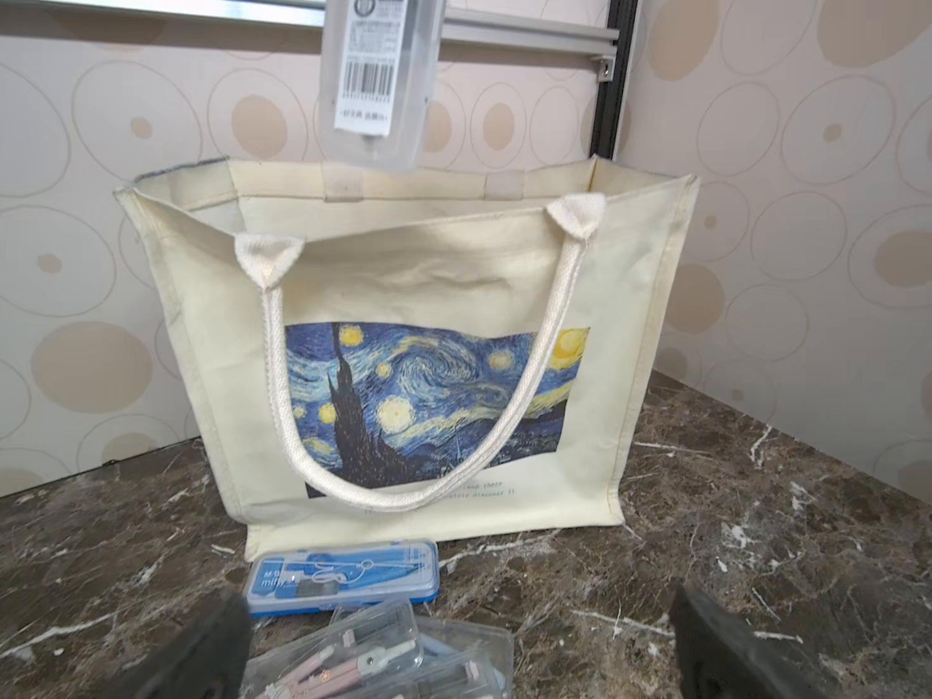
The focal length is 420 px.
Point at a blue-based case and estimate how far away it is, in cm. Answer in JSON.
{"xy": [299, 581], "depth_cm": 34.6}
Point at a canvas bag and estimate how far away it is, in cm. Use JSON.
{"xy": [374, 286], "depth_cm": 27.6}
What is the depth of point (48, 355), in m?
0.45
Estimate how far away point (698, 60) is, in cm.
58.8
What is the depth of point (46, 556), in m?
0.38
